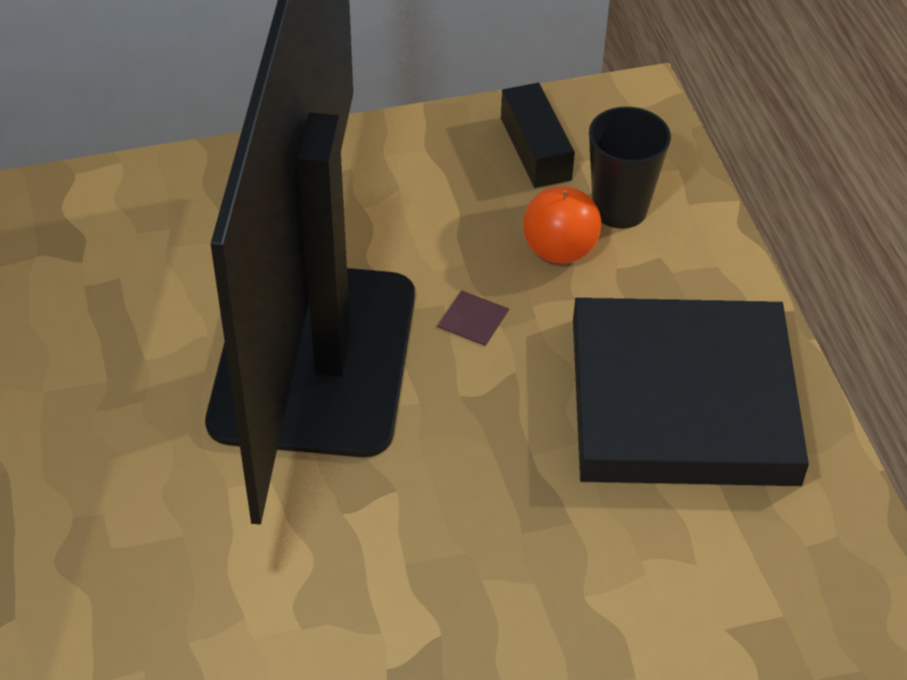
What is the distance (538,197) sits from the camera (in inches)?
61.15

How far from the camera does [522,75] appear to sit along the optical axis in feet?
6.709

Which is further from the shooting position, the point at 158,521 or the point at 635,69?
the point at 635,69

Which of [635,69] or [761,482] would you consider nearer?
[761,482]

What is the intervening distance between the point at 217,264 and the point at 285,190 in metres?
0.217

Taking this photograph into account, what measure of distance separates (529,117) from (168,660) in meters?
0.682

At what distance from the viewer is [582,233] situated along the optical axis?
5.042 ft

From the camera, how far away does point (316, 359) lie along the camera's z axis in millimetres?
1457

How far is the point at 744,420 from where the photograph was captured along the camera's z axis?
1417 mm

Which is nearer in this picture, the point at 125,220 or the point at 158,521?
the point at 158,521

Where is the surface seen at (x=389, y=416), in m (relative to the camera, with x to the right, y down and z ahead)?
(-0.058, 0.069, 1.444)

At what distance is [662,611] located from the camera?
1329mm

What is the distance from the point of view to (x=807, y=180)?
8.379 ft

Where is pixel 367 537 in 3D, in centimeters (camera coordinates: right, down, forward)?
(-7.4, 16.9, 137.2)

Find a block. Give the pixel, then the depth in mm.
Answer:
(537, 135), 1640 mm

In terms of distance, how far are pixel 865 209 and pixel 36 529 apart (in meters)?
1.561

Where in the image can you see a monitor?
(299, 265)

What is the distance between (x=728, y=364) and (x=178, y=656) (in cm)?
55.0

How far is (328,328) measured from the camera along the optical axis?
4.669 feet
